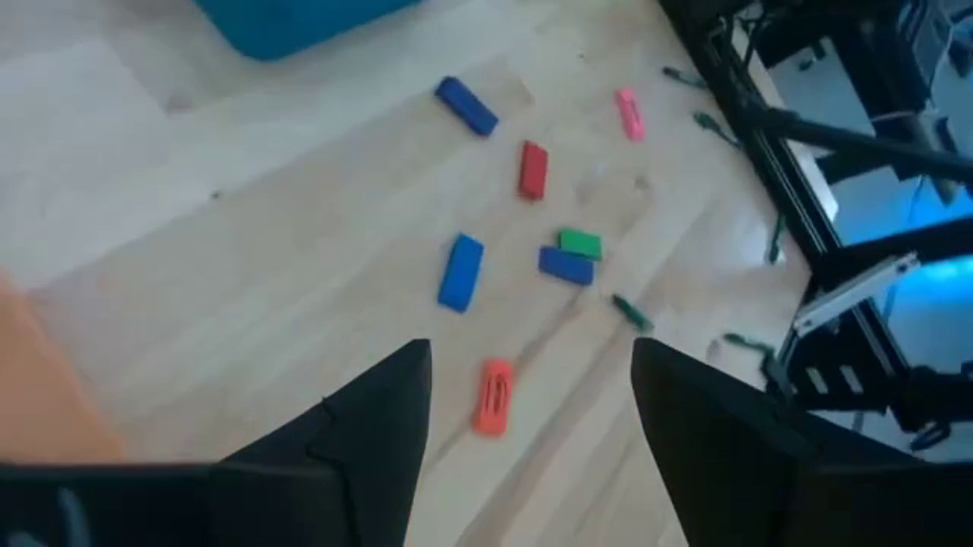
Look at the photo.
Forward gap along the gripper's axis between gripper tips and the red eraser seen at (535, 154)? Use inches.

11.9 inches

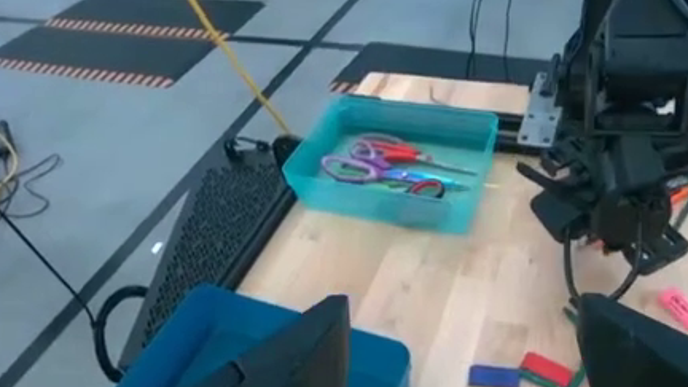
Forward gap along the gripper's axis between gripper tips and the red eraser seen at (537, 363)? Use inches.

13.7 inches

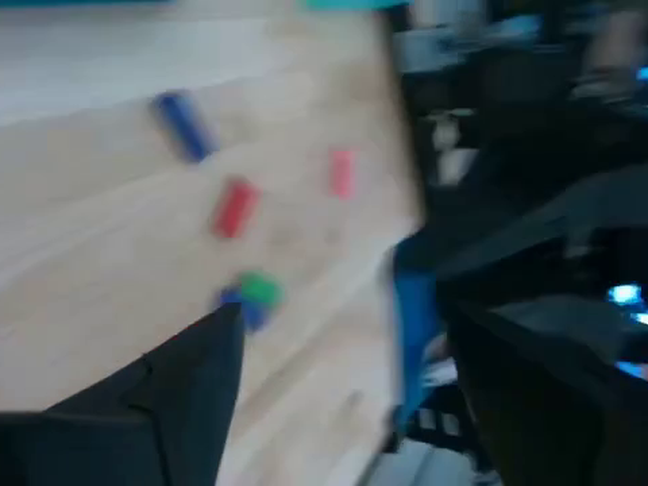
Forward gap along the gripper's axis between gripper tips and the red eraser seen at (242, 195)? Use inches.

9.6 inches

